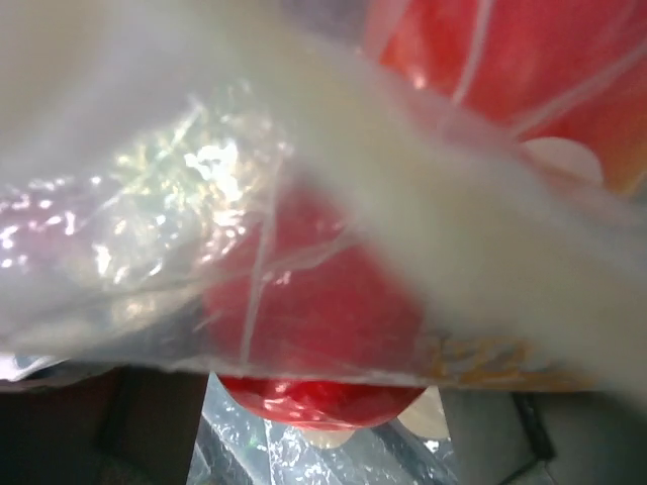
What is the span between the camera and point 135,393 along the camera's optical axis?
0.079 m

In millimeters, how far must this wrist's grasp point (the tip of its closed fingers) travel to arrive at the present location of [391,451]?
166

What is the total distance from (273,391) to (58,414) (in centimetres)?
8.6

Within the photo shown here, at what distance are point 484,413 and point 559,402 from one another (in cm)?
3.1

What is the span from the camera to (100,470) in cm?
7.0

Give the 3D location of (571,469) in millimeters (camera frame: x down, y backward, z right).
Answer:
(36, -63, 39)

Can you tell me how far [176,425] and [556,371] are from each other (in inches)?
3.68

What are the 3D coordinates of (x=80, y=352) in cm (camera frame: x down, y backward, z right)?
(2.5, -9.2, -5.8)

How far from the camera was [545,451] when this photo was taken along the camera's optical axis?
0.066 metres

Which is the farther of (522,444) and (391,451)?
(391,451)

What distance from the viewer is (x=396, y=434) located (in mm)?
246

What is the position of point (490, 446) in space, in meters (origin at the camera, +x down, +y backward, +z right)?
(0.044, -0.087, 0.036)

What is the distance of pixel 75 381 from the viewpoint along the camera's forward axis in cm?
6.9

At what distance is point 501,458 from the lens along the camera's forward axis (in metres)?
0.082

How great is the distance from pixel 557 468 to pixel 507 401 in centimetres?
1.5

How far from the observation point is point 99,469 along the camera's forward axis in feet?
0.228

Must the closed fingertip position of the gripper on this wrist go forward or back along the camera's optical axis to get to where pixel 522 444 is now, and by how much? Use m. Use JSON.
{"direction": "back", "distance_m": 0.076}

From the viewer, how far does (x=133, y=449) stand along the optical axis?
7.7cm

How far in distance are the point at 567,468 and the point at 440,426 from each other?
15.5 centimetres

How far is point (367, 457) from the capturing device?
288 mm
